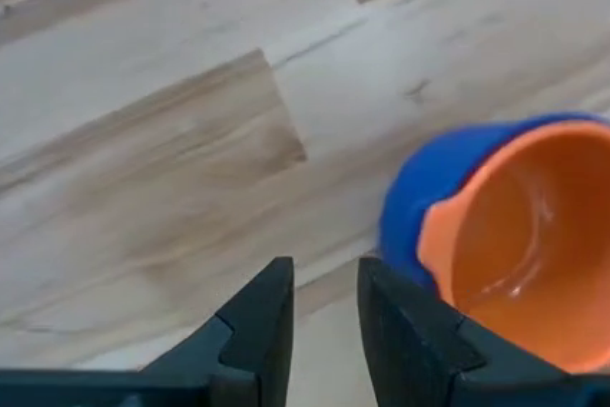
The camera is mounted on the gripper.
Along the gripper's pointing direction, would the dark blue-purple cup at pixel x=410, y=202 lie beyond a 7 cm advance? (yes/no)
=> no
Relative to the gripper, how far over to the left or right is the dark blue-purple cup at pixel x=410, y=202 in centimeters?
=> right 2.7 cm
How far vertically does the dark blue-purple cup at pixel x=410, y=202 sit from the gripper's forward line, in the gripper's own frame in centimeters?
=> up 0.5 cm
